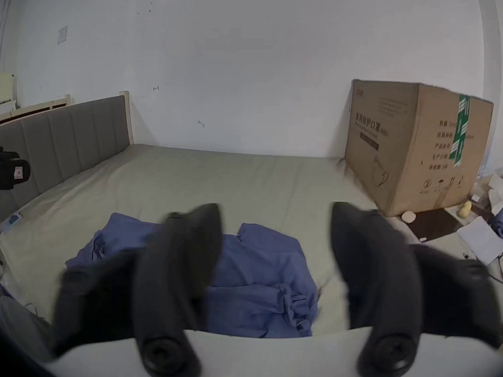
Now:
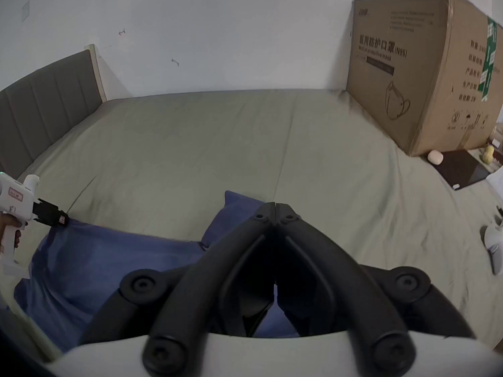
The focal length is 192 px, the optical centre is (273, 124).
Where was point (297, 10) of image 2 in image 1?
[305, 90]
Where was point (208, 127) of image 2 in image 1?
[228, 185]
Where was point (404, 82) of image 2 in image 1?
[385, 157]
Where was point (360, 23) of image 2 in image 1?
[356, 101]
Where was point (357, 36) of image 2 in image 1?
[354, 113]
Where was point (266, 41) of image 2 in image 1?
[278, 115]
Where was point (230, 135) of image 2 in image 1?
[245, 194]
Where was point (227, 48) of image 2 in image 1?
[246, 118]
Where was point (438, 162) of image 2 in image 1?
[411, 220]
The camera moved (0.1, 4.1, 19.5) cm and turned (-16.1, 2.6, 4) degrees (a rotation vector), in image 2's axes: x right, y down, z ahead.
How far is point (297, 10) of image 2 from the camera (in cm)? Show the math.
Same point in image 1: (305, 90)
Lens distortion: too large to triangulate
Estimated depth ≈ 82.2 cm
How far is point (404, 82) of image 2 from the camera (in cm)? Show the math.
Same point in image 1: (385, 157)
Lens distortion: too large to triangulate
Estimated depth ≈ 51.3 cm
